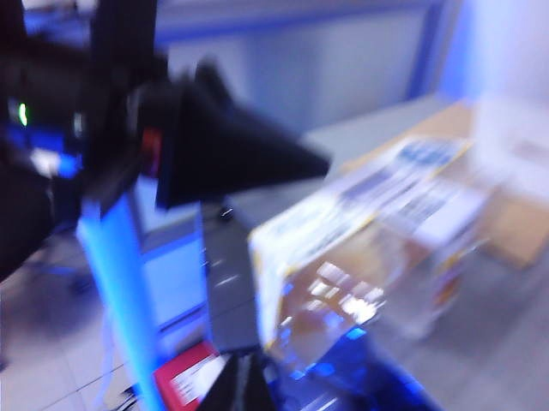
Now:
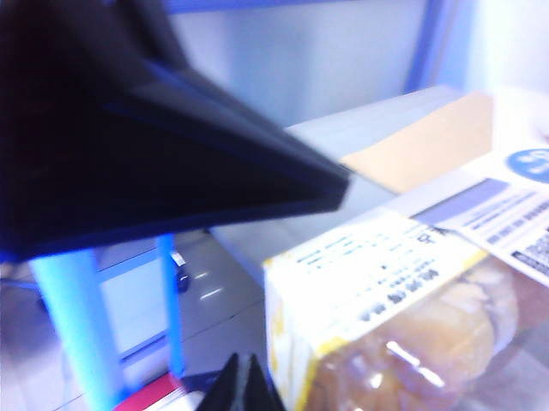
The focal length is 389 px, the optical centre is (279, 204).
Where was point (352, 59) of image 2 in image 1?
[358, 67]
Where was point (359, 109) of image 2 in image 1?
[361, 119]
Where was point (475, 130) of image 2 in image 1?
[456, 137]
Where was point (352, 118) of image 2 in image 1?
[354, 128]
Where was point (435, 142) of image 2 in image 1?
hidden
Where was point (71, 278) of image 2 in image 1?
[122, 260]
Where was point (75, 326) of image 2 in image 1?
[123, 300]
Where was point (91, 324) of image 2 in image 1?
[136, 299]
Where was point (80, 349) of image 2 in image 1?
[127, 320]
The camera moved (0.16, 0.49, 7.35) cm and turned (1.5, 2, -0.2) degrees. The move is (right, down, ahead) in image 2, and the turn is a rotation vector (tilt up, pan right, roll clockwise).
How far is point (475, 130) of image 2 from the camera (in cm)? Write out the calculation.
Match in image 1: (456, 137)
Lens distortion: small
With the camera's turn undone = (456, 137) rotated by (-1.5, -2, 0.2) degrees = (439, 149)
Disparity in x = 439 - 475 = -36 px
Pixels from centre = 439 - 279 = 160 px
Depth = (focal length * move right - pixels from centre * move ahead) / disparity = (389 * 0.16 - 160 * 7.35) / (-36) = (62.24 - 1176) / (-36) = -1113.76 / (-36) = 30.9 cm
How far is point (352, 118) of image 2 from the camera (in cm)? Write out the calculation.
Match in image 1: (354, 128)
Lens distortion: small
With the camera's turn undone = (354, 128) rotated by (-1.5, -2, 0.2) degrees = (340, 139)
Disparity in y = 139 - 118 = 21 px
Pixels from centre = 139 - 204 = -65 px
Depth = (focal length * move down - pixels from centre * move ahead) / disparity = (389 * 0.49 - (-65) * 7.35) / 21 = (190.61 - (-477.75)) / 21 = 668.36 / 21 = 31.8 cm
